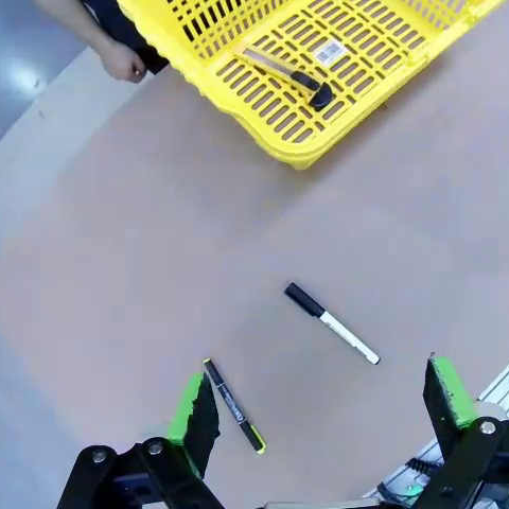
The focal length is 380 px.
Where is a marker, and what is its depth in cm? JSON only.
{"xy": [293, 291], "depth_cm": 43.1}
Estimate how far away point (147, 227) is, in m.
0.448
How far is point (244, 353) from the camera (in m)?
0.439
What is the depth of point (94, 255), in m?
0.449
